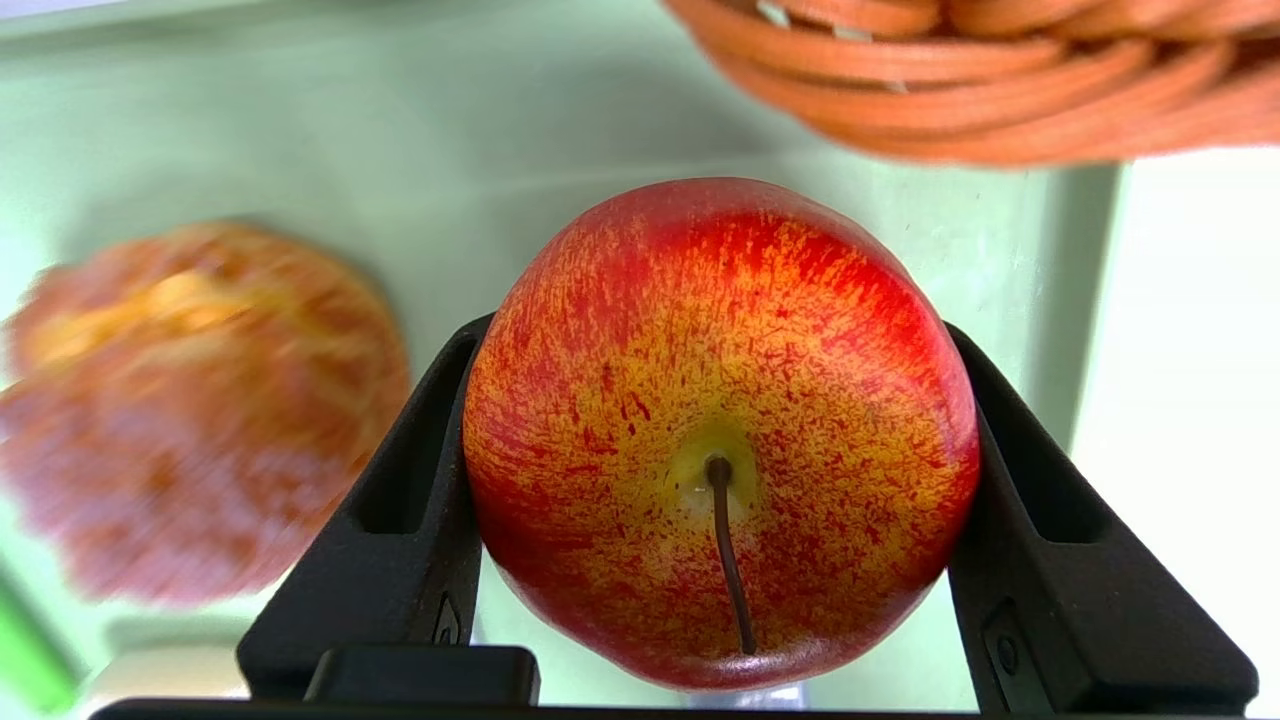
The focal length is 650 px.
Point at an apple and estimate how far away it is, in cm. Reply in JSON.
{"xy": [722, 418], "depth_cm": 8.4}
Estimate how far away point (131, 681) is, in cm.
18.9
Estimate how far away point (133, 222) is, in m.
0.156
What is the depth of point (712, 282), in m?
0.081
